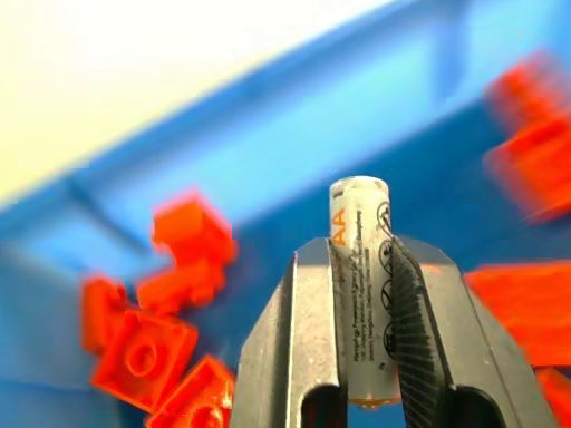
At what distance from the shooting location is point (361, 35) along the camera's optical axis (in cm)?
14.4

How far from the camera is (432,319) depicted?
66 millimetres

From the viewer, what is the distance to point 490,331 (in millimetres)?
64

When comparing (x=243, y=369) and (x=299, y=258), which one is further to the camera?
(x=299, y=258)

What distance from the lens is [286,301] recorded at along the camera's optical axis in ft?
0.24

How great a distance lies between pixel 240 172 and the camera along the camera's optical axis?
16.7 cm

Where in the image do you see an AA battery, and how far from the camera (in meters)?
[363, 278], 0.091 meters

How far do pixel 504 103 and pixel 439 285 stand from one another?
5.04 inches

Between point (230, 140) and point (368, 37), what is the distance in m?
0.06

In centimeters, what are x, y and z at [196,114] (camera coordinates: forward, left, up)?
(14.4, 2.9, 3.2)

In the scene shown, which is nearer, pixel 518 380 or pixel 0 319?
pixel 518 380

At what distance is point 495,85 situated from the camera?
176 millimetres

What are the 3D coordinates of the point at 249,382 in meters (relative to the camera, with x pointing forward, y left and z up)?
(0.061, 0.005, -0.023)

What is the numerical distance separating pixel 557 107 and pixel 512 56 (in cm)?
2.7

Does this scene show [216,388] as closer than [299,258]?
No

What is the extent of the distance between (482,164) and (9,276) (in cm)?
17.8

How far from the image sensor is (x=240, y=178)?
0.17 m

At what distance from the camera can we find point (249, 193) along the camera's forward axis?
0.18 metres
